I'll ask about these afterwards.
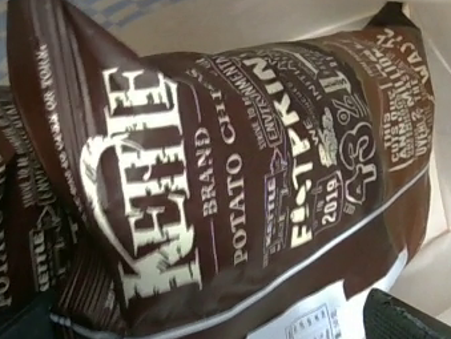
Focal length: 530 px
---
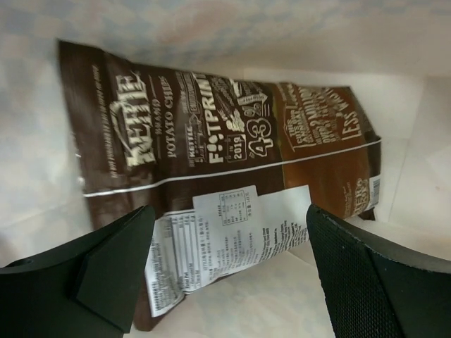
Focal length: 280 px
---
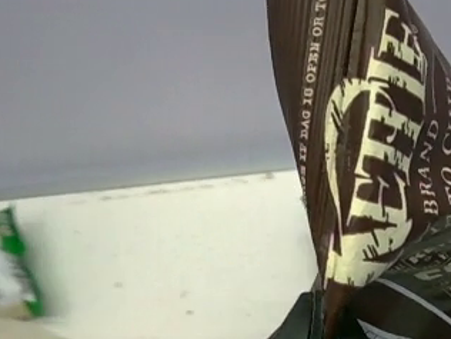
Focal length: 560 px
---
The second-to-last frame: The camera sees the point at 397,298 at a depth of 6.8cm.
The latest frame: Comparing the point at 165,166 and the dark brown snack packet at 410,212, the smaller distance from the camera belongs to the dark brown snack packet at 410,212.
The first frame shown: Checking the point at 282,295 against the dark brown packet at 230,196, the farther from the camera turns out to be the point at 282,295.
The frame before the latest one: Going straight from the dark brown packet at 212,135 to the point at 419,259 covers 14.0cm.
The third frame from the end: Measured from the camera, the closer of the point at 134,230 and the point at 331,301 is the point at 134,230.
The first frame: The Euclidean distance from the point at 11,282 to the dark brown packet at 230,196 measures 6.3cm.
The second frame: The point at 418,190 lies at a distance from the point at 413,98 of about 10.9cm.
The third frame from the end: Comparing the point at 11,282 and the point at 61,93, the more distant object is the point at 11,282.
